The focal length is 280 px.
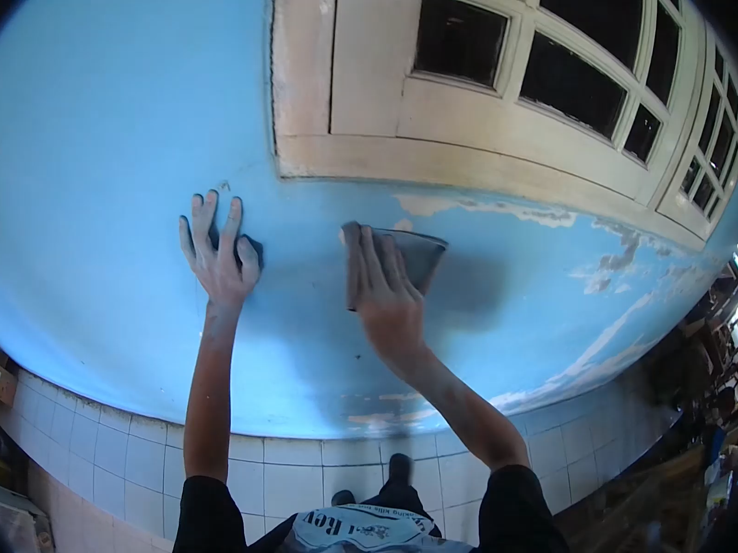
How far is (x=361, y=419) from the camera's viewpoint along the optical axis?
972 millimetres

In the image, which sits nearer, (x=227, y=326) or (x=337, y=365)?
(x=227, y=326)

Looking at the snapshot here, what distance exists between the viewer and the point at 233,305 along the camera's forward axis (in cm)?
33.6

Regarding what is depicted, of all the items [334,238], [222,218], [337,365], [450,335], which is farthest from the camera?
[337,365]

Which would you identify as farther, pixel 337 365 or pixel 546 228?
pixel 337 365

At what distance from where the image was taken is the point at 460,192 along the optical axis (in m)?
0.287

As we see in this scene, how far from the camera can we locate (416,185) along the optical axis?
10.96 inches

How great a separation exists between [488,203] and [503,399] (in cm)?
103.0

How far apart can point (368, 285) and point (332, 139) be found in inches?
5.70

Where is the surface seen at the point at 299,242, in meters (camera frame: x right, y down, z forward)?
(-0.081, -0.040, 0.324)

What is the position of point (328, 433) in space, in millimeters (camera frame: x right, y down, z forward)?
(-181, 715, 1145)

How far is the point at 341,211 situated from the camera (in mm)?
296

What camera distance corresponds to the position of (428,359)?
0.966ft

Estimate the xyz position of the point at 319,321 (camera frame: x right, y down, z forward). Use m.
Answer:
(-0.082, 0.073, 0.459)

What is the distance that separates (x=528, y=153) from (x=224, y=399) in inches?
18.44

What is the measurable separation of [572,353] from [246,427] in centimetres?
133.1

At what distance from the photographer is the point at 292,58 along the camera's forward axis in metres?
0.172

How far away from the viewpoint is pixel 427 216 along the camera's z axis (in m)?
0.310

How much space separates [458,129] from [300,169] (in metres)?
0.156

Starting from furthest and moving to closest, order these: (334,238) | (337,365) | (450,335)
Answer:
(337,365) → (450,335) → (334,238)

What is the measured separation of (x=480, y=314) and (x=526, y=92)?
1.292 feet

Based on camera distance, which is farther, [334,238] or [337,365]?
[337,365]

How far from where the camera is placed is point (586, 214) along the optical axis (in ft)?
1.023
